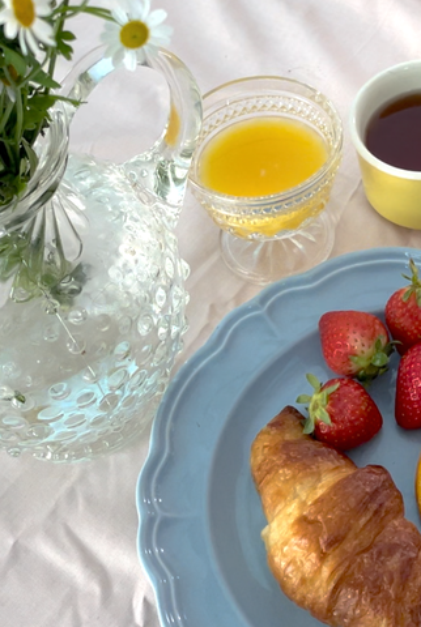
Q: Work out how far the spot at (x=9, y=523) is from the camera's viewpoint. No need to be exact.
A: 587 millimetres.
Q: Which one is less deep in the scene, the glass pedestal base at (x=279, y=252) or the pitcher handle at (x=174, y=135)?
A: The pitcher handle.
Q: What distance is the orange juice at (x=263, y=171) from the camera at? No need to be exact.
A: 631 millimetres.
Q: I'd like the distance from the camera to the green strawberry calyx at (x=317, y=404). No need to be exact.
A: 559 millimetres.
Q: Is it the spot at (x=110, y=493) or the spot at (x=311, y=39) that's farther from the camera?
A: The spot at (x=311, y=39).
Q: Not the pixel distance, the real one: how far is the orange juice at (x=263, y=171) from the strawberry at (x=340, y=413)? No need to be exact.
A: 157 millimetres.
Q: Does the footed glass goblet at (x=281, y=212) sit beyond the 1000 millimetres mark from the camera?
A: Nope.
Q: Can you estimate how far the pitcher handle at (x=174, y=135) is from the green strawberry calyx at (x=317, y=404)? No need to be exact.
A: 153 millimetres.
